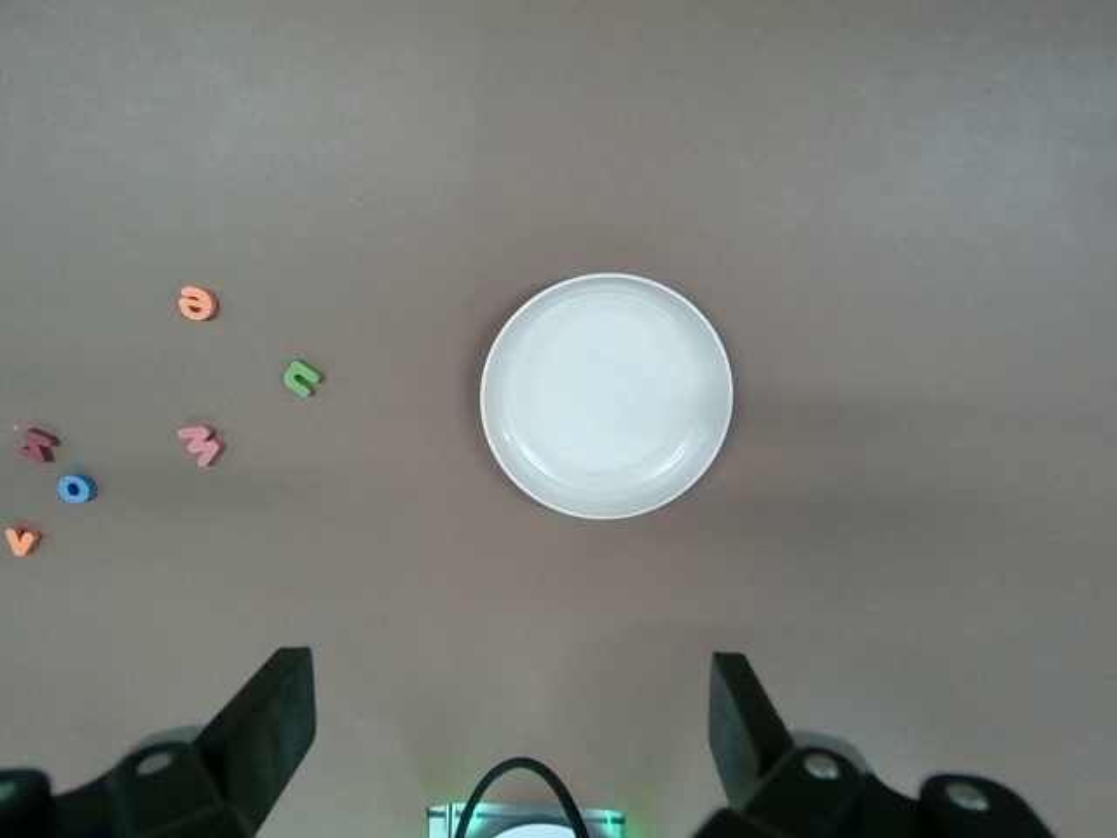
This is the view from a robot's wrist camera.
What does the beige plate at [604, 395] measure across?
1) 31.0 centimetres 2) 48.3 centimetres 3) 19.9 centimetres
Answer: 3
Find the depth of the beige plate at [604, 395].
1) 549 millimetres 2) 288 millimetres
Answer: 1
